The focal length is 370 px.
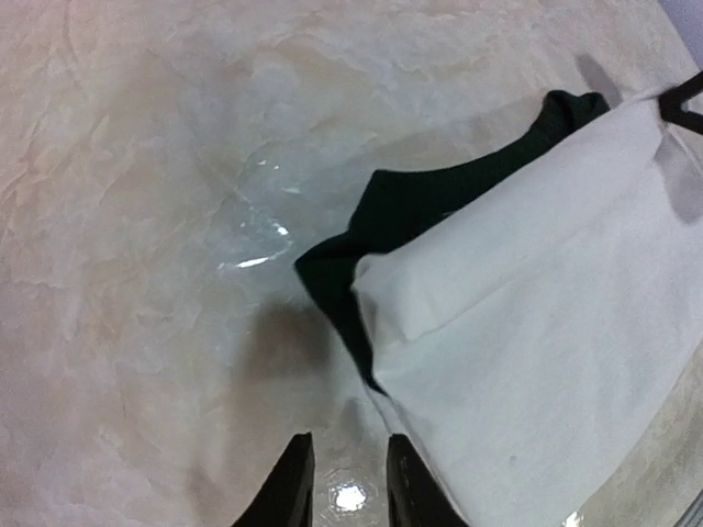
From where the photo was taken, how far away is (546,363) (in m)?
0.17

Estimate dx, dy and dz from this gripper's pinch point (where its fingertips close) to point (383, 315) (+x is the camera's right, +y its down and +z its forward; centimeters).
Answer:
(1.2, -3.2, 4.0)

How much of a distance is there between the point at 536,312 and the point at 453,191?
0.08 meters

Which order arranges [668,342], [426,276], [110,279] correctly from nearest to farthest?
1. [426,276]
2. [110,279]
3. [668,342]

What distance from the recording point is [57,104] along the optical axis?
155mm

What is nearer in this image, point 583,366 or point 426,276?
point 426,276

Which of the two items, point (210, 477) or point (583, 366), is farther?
point (583, 366)

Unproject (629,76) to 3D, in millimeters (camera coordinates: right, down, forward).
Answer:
(266, -172, 255)

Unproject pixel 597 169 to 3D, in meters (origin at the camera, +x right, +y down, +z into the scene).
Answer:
(0.125, -0.044, 0.156)

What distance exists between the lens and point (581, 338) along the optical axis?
0.17 m

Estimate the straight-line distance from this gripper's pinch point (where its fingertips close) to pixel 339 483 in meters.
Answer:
0.09

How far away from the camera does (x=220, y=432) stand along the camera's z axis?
15.4 centimetres

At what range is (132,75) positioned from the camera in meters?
0.17

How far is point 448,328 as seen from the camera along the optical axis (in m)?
0.16

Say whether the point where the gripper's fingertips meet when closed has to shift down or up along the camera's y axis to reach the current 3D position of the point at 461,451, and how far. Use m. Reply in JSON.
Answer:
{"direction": "down", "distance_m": 0.038}

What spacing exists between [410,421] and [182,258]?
12.6 cm

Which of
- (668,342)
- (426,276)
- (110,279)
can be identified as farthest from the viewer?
(668,342)

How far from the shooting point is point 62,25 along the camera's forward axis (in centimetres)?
15.9

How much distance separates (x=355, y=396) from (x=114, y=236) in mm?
139

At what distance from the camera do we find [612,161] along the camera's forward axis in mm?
158

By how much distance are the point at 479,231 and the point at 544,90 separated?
0.16 meters

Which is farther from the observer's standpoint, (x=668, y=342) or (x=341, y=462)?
(x=668, y=342)

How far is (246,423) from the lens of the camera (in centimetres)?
15.8

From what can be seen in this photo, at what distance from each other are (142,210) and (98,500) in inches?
6.03

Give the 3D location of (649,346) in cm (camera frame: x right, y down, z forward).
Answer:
(19.4, 5.7, 18.2)

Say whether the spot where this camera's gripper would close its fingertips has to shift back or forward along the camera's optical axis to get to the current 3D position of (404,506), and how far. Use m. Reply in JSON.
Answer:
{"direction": "back", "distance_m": 0.030}

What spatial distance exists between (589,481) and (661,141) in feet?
0.71
